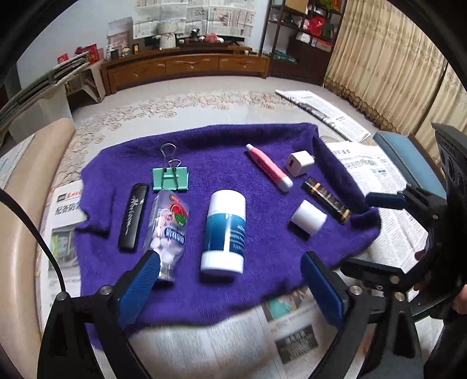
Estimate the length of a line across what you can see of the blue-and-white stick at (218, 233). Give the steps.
Actual span ≈ 3.4 cm
Opposite edges: (204, 232), (244, 235)
Apparent span = √((244 - 204)² + (235 - 232)²) = 40 px
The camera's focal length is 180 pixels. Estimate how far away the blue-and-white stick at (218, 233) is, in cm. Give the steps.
Distance from the camera = focal length × actual span / apparent span = 180 × 3.4 / 40 = 15.3 cm
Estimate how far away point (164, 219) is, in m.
0.142
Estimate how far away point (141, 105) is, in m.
0.332
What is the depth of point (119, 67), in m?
1.113
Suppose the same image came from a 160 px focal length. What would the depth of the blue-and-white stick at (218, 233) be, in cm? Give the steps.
Distance from the camera = focal length × actual span / apparent span = 160 × 3.4 / 40 = 13.6 cm
